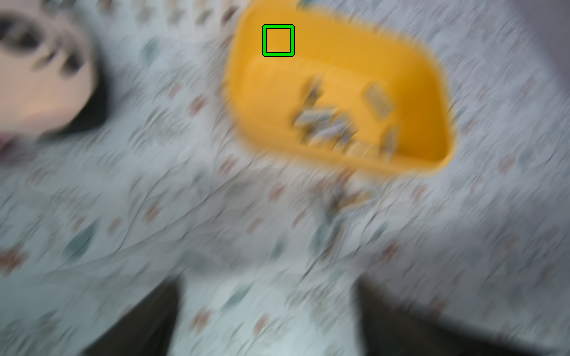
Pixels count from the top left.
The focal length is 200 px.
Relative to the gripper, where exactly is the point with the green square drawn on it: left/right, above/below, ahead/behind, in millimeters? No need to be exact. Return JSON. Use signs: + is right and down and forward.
{"right_mm": 8, "down_mm": -118, "forward_mm": 242}
